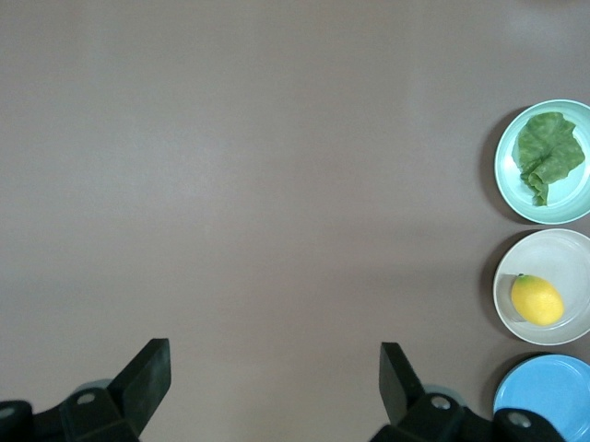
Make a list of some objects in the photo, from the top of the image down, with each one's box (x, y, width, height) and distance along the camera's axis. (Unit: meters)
- turquoise plate: [494, 99, 96, 126]; 0.592 m
- green lettuce leaf: [513, 112, 72, 94]; 0.570 m
- white plate: [493, 228, 97, 117]; 0.602 m
- yellow lemon: [511, 274, 53, 52]; 0.557 m
- blue plate: [493, 355, 97, 87]; 0.615 m

